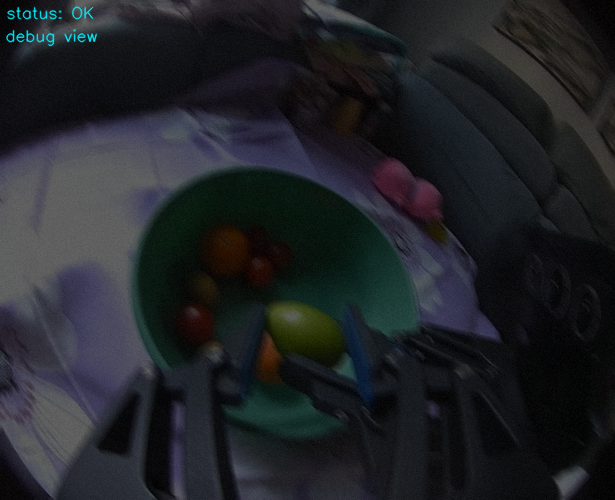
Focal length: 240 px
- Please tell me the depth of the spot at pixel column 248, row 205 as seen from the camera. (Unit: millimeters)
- Roughly 206 millimetres
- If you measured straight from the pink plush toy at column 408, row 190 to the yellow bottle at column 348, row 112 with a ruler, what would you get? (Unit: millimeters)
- Roughly 284 millimetres
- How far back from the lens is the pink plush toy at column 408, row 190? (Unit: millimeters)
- Roughly 456 millimetres
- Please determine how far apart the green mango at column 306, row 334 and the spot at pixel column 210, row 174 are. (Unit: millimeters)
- Roughly 134 millimetres
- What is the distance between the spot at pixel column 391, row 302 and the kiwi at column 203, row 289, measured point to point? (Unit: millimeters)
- Roughly 153 millimetres
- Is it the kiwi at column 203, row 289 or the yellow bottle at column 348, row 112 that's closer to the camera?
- The kiwi
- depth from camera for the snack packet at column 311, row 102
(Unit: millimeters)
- Roughly 428 millimetres
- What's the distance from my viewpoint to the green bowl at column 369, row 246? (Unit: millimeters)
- Roughly 215 millimetres
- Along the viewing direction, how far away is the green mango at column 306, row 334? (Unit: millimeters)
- Roughly 102 millimetres
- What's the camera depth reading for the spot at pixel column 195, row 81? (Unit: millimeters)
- Roughly 346 millimetres
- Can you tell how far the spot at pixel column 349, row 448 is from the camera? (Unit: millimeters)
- Roughly 143 millimetres
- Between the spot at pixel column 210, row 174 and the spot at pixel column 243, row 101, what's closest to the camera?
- The spot at pixel column 210, row 174
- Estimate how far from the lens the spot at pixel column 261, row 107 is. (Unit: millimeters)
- Roughly 440 millimetres
